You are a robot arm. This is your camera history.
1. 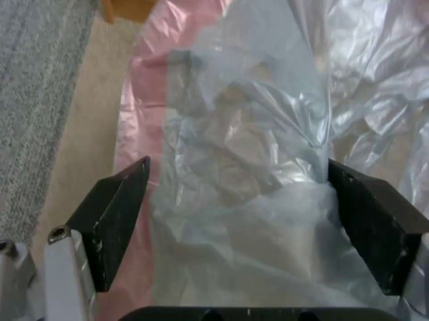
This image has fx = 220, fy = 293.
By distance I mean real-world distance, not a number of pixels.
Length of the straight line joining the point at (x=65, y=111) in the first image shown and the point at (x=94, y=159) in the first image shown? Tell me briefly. 0.078 m
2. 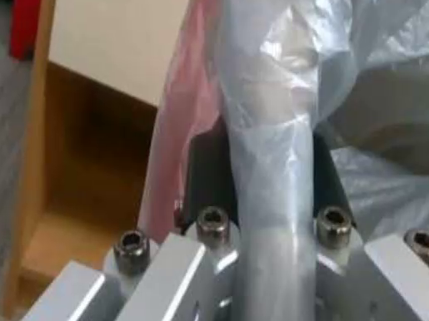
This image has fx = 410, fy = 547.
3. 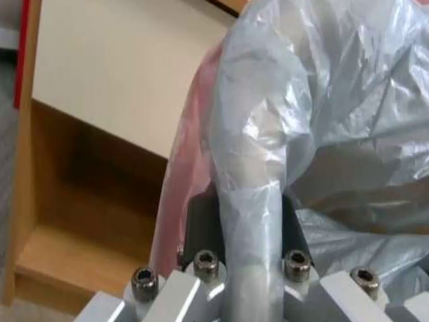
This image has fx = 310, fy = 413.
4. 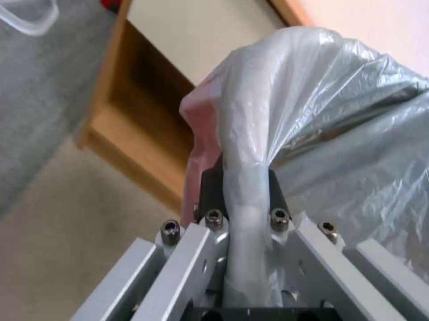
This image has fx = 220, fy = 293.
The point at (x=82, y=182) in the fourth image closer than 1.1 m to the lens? yes
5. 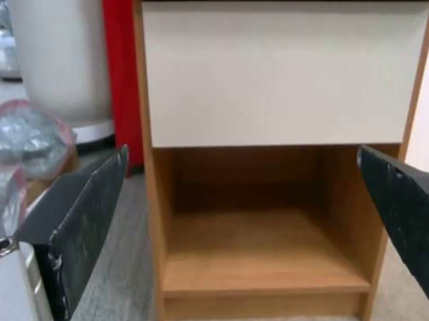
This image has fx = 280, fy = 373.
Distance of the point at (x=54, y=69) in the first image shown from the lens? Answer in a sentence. The point at (x=54, y=69) in the first image shown sits about 0.362 m away.
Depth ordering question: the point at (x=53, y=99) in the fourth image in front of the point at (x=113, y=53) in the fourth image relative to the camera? no
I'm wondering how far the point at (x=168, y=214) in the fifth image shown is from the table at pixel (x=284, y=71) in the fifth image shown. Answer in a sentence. I get 0.318 m.
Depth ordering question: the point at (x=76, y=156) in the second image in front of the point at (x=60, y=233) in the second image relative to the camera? no
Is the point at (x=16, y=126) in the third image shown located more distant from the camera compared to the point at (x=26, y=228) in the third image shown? yes
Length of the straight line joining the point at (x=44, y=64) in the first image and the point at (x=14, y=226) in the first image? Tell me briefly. Close to 0.200 m.
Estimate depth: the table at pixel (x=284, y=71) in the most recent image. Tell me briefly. 0.359 m, roughly.
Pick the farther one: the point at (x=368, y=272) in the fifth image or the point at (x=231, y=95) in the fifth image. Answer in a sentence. The point at (x=368, y=272) in the fifth image is more distant.
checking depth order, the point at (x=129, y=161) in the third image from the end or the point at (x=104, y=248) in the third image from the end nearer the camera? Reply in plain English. Should be the point at (x=104, y=248) in the third image from the end.
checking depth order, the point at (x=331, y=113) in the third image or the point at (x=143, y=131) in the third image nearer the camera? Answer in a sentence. The point at (x=331, y=113) in the third image is closer.
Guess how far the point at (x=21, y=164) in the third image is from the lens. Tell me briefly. Roughly 0.375 m.
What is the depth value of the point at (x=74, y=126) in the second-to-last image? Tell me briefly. 0.502 m, roughly.
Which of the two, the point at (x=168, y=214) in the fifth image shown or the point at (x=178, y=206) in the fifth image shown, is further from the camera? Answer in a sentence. My answer is the point at (x=178, y=206) in the fifth image shown.
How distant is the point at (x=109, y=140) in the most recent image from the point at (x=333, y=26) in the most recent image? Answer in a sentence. It's about 0.898 m.
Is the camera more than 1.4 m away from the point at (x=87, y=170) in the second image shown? no
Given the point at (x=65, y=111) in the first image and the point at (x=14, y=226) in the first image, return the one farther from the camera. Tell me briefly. The point at (x=65, y=111) in the first image.
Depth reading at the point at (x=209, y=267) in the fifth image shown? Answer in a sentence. It's about 0.522 m away.
